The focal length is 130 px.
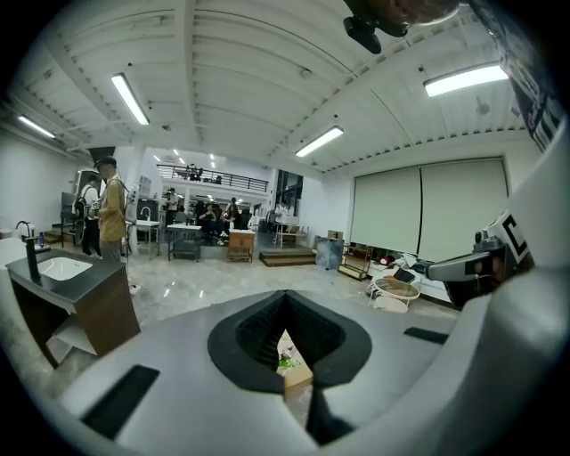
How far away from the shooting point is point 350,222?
3487 mm

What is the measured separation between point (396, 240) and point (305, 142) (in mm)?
2941

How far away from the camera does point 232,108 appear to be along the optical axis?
5.651ft

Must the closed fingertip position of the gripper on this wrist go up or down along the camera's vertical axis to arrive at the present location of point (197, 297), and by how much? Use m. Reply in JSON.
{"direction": "down", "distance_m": 0.895}

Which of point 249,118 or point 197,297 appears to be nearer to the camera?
point 197,297

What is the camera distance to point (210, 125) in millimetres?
2128

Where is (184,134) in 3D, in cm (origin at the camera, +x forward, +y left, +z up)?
(229.0, 222.4, 210.7)

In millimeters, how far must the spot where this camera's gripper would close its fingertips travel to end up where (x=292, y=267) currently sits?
3273

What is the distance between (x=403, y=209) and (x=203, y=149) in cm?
479.7

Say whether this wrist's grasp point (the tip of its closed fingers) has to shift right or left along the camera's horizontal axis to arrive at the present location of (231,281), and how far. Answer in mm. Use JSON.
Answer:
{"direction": "left", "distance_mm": 886}

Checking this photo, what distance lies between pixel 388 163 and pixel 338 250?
2.421 meters

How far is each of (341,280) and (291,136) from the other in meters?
3.170

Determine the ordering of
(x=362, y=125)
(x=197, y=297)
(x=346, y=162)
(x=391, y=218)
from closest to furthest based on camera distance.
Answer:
(x=197, y=297)
(x=362, y=125)
(x=391, y=218)
(x=346, y=162)

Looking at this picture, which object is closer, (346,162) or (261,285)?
(261,285)

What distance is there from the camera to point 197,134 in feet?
7.328

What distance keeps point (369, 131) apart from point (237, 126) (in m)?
2.498

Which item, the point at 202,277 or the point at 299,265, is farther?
the point at 299,265

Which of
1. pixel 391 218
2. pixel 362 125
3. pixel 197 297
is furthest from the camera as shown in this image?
pixel 391 218

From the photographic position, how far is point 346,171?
11.264 feet

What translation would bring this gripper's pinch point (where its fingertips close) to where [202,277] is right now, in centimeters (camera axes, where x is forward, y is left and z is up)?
(195.9, 140.9, -84.4)

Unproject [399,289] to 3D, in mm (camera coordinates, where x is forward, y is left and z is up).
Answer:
(1584, -1815, -976)

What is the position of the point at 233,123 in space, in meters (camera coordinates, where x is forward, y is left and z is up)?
(2.131, 0.940, 1.991)

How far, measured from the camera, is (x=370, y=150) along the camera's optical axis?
8.145 feet

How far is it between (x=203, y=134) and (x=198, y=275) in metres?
3.005

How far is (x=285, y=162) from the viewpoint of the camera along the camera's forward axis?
3670mm

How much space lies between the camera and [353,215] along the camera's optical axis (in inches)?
137.63

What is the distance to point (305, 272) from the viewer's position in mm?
2989
